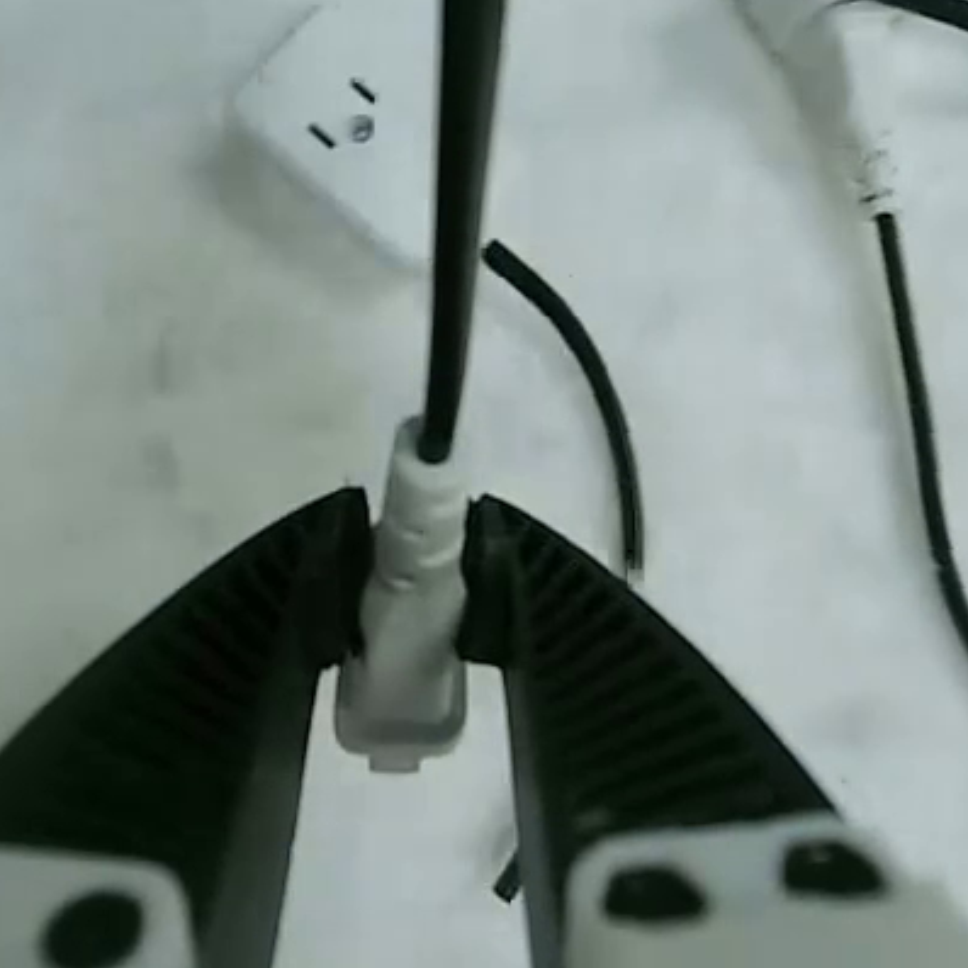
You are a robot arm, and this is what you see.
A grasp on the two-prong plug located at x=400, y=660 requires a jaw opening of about 0.5 in.
